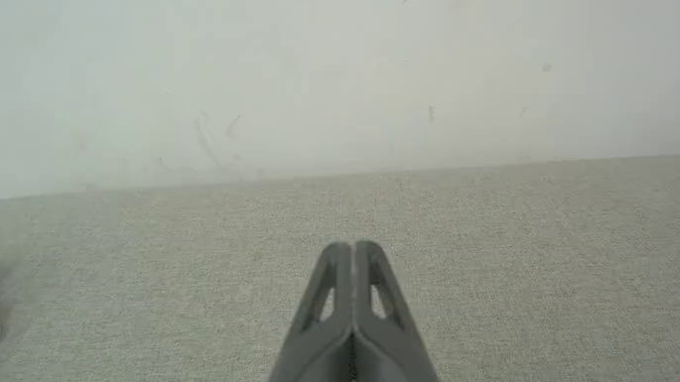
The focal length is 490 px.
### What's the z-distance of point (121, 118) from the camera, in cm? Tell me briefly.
Point (121, 118) is at a depth of 56.4 cm.

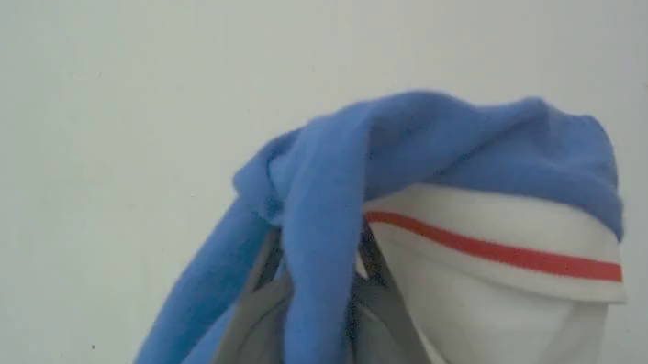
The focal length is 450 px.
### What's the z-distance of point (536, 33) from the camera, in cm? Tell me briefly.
Point (536, 33) is at a depth of 35.3 cm.

